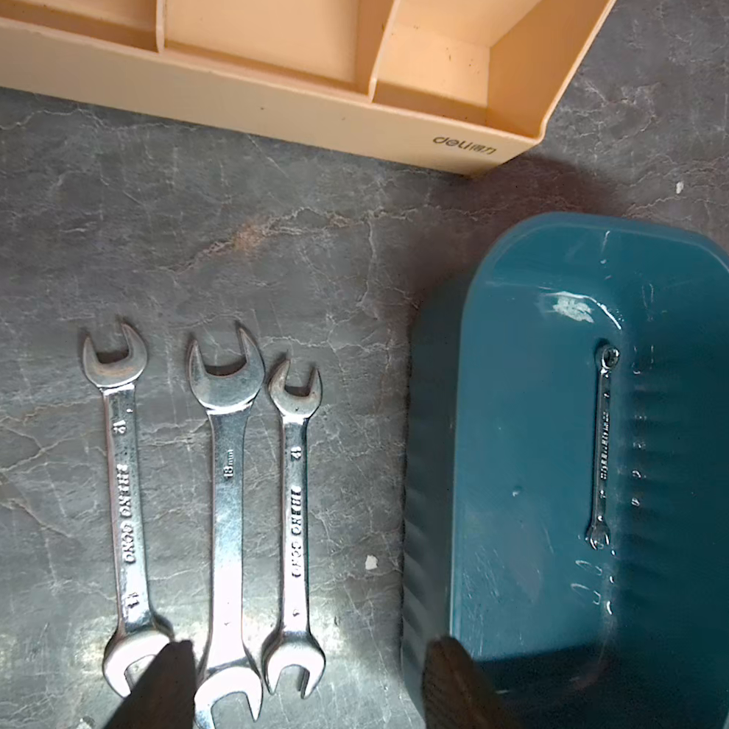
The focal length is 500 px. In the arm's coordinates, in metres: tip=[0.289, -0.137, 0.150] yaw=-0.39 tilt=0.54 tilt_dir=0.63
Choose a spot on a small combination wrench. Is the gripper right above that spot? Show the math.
Small combination wrench: at (141, 635)
Where the gripper would land: (219, 498)
Gap right in the image ~ -0.034 m
Gap up in the image ~ -0.054 m
Image right, in the arm's axes = (cos(yaw), sin(yaw)) = (cos(-0.39), sin(-0.39)) = (0.925, -0.380)
Image up, in the arm's axes = (-sin(yaw), cos(yaw)) = (0.380, 0.925)
Move = gap right * image right + gap up * image up = -0.034 * (0.925, -0.380) + (-0.054) * (0.380, 0.925) = (-0.052, -0.037) m
New position = tip + move = (0.289, -0.137) + (-0.052, -0.037) = (0.237, -0.174) m
Distance to move = sqrt((-0.052)**2 + (-0.037)**2) = 0.064 m
Lined up (within 0.02 m)? 0.064 >= 0.02, so no
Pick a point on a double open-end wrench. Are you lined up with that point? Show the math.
Double open-end wrench: at (293, 651)
Where the gripper would land: (219, 498)
Gap right in the image ~ 0.035 m
Gap up in the image ~ -0.071 m
Image right, in the arm's axes = (cos(yaw), sin(yaw)) = (cos(-0.39), sin(-0.39)) = (0.925, -0.380)
Image up, in the arm's axes = (-sin(yaw), cos(yaw)) = (0.380, 0.925)
Move = gap right * image right + gap up * image up = 0.035 * (0.925, -0.380) + (-0.071) * (0.380, 0.925) = (0.005, -0.079) m
New position = tip + move = (0.289, -0.137) + (0.005, -0.079) = (0.294, -0.216) m
Distance to move = sqrt(0.005**2 + (-0.079)**2) = 0.079 m
Lined up (within 0.02 m)? 0.079 >= 0.02, so no
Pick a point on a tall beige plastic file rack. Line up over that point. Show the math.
Tall beige plastic file rack: at (406, 52)
Where the gripper would land: (219, 498)
Gap right in the image ~ 0.090 m
Gap up in the image ~ 0.199 m
Image right, in the arm's axes = (cos(yaw), sin(yaw)) = (cos(-0.39), sin(-0.39)) = (0.925, -0.380)
Image up, in the arm's axes = (-sin(yaw), cos(yaw)) = (0.380, 0.925)
Move = gap right * image right + gap up * image up = 0.090 * (0.925, -0.380) + 0.199 * (0.380, 0.925) = (0.159, 0.150) m
New position = tip + move = (0.289, -0.137) + (0.159, 0.150) = (0.448, 0.013) m
Distance to move = sqrt(0.159**2 + 0.150**2) = 0.219 m
Already lined up (within 0.02 m)? 0.219 >= 0.02, so no
